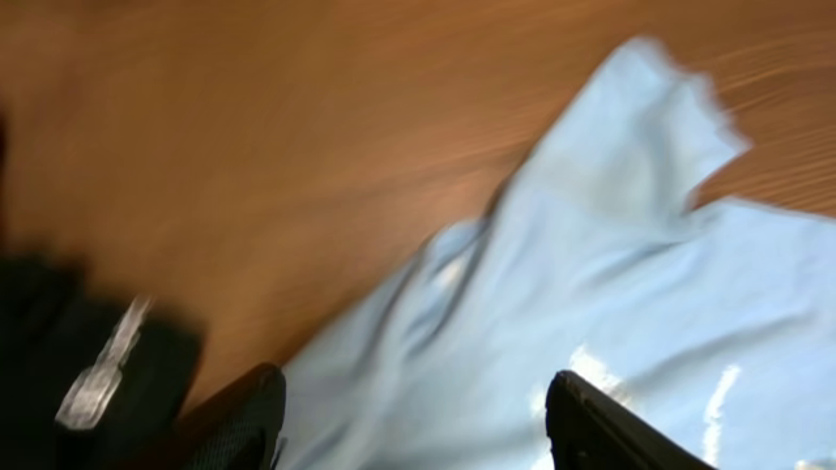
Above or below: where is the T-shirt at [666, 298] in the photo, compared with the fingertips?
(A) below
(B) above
(B) above
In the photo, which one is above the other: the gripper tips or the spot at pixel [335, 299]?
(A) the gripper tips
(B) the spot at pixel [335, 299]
(B) the spot at pixel [335, 299]
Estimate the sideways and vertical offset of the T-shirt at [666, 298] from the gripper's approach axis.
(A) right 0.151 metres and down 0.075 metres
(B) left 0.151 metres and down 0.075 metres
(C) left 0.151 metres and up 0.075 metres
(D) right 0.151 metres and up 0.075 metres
(A) right 0.151 metres and down 0.075 metres
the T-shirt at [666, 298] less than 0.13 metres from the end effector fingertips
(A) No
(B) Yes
(A) No
